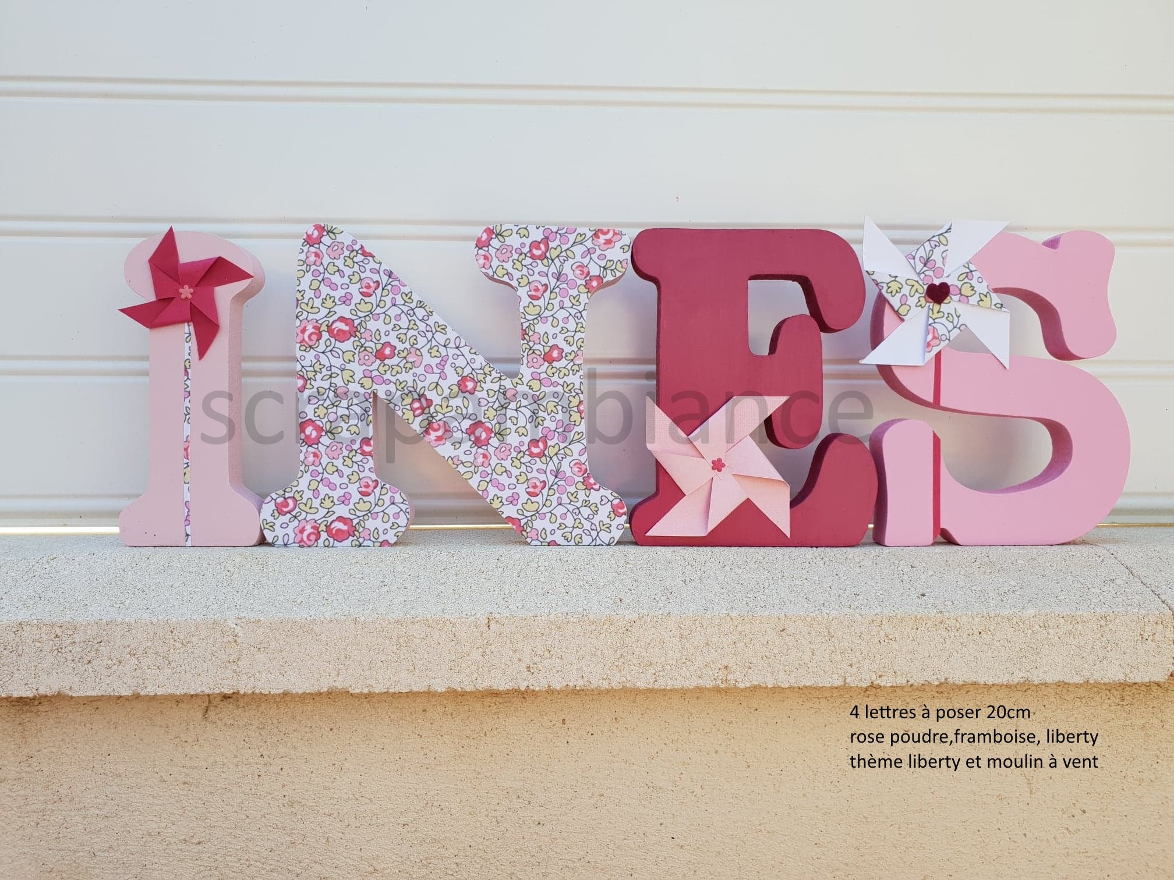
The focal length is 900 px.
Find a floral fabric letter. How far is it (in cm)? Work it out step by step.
Position in the image: (446, 390)
Opposite edges: (267, 499), (622, 273)
Apparent size = sqrt((622 - 267)^2 + (499 - 273)^2) = 421 px
Real size: about 26.3 cm
Distance from the camera = focal length * real size / apparent size = 900 * 26.3 / 421 = 56.2 cm
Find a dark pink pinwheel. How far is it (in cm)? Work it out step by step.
Position in the image: (186, 291)
Opposite edges: (144, 326), (223, 257)
Apparent size = sqrt((223 - 144)^2 + (326 - 257)^2) = 105 px
Real size: about 6.5 cm
Distance from the camera = focal length * real size / apparent size = 900 * 6.5 / 105 = 55.7 cm
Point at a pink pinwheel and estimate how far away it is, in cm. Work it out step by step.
Position in the image: (718, 467)
Opposite edges: (649, 451), (789, 487)
Apparent size = sqrt((789 - 649)^2 + (487 - 451)^2) = 145 px
Real size: about 9.0 cm
Distance from the camera = focal length * real size / apparent size = 900 * 9.0 / 145 = 55.9 cm
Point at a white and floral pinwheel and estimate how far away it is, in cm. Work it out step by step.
Position in the image: (936, 294)
Opposite edges: (869, 218), (1003, 365)
Apparent size = sqrt((1003 - 869)^2 + (365 - 218)^2) = 199 px
Real size: about 12.6 cm
Distance from the camera = focal length * real size / apparent size = 900 * 12.6 / 199 = 57.0 cm
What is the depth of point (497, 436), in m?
0.561
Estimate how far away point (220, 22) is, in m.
0.616
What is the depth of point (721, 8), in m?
0.630
